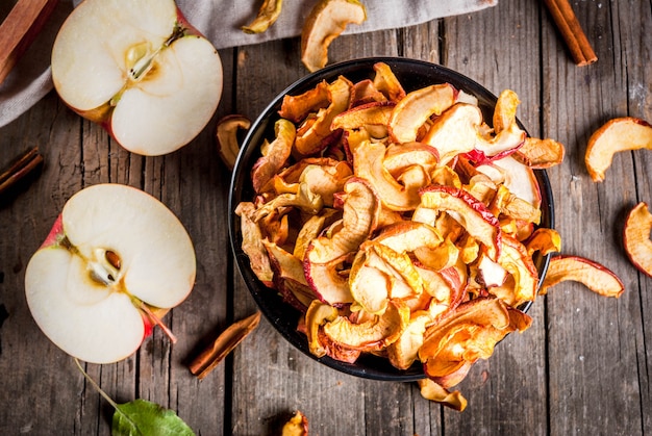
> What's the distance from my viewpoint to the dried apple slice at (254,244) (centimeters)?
42.6
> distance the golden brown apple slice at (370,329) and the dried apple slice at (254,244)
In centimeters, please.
5.9
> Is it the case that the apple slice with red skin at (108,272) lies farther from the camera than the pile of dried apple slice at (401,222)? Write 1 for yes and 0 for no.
1
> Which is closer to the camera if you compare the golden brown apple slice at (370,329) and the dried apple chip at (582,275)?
golden brown apple slice
